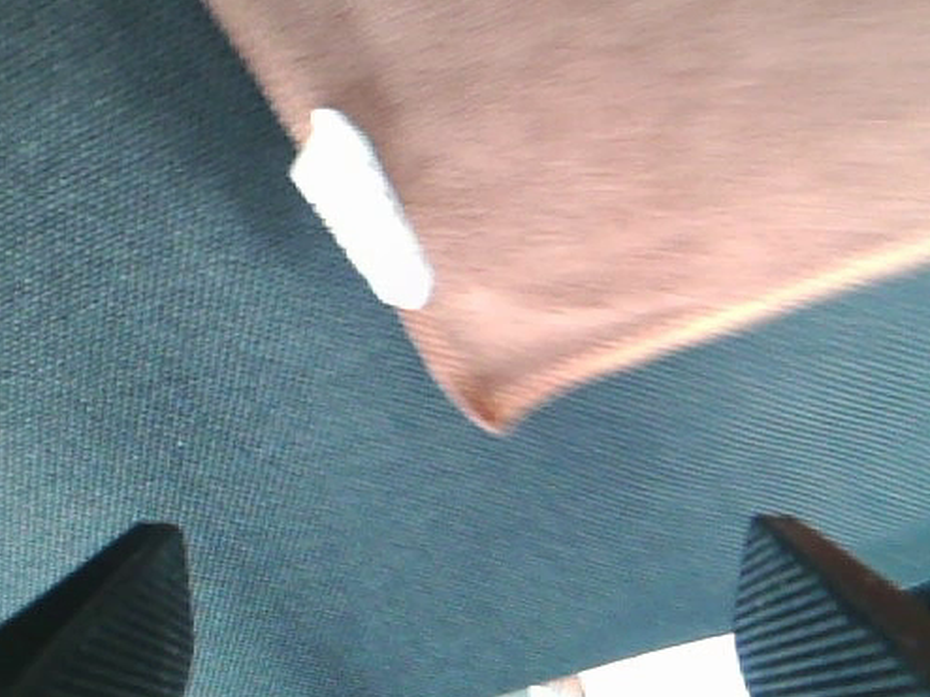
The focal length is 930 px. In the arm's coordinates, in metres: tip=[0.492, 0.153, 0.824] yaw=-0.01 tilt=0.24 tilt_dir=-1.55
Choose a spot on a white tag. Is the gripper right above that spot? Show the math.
White tag: at (337, 172)
Where the gripper would land: (454, 255)
Offset right in the image ≈ -0.022 m
Offset up in the image ≈ 0.019 m
Image right, in the arm's axes = (cos(yaw), sin(yaw)) = (cos(-0.01), sin(-0.01)) = (1.000, -0.010)
Image up, in the arm's axes = (-sin(yaw), cos(yaw)) = (0.010, 1.000)
Move = offset right × image right + offset up × image up = -0.022 × (1.000, -0.010) + 0.019 × (0.010, 1.000) = (-0.022, 0.019) m
New position = tip + move = (0.492, 0.153) + (-0.022, 0.019) = (0.470, 0.172) m
Length of the move = √((-0.022)² + 0.019²) = 0.029 m
Lined up (within 0.02 m)? 0.029 ≥ 0.02, so no
